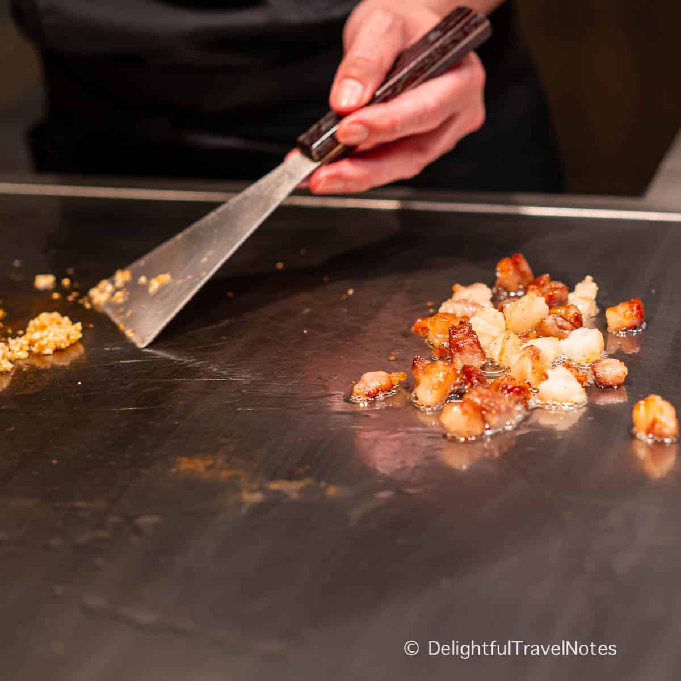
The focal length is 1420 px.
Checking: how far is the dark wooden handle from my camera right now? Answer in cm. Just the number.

72.5

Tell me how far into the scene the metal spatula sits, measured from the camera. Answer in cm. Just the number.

69.8

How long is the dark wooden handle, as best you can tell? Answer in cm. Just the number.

11.6

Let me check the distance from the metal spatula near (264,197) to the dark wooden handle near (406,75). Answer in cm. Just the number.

9.8

